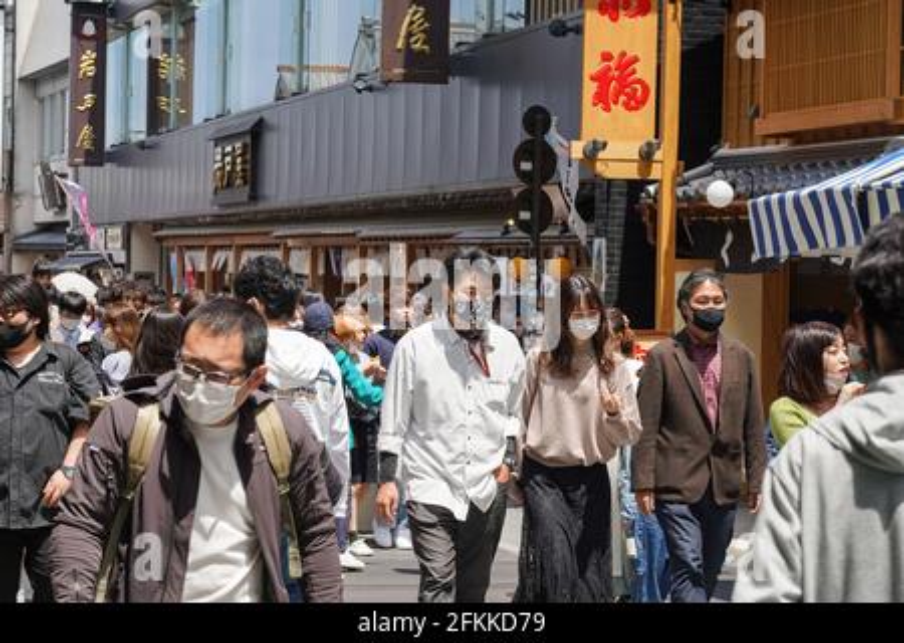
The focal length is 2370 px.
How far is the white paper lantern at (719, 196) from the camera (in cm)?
1965.2
